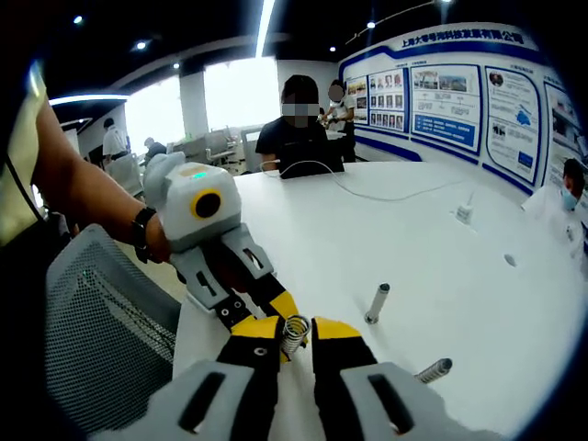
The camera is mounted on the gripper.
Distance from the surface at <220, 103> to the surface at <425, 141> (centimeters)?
~418.9cm
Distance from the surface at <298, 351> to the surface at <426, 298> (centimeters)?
~17.7cm
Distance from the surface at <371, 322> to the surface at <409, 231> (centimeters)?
~22.2cm
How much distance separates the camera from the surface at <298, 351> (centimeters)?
~16.8cm
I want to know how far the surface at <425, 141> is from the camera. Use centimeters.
~203.4cm
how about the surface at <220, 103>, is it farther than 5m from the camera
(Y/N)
N
